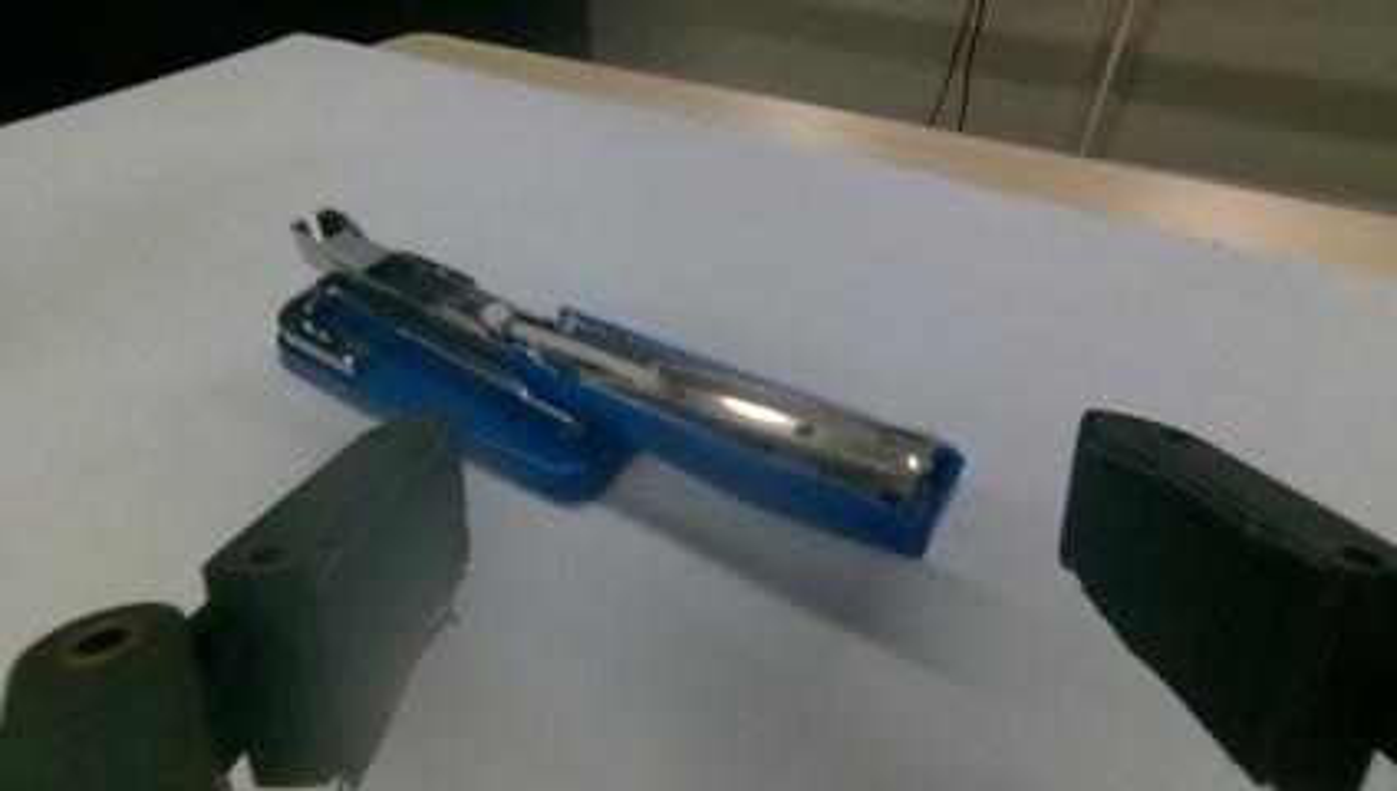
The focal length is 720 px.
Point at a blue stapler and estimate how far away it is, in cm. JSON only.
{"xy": [574, 393], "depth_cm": 17.9}
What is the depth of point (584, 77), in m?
0.494
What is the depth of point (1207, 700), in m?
0.075
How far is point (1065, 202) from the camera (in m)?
0.338
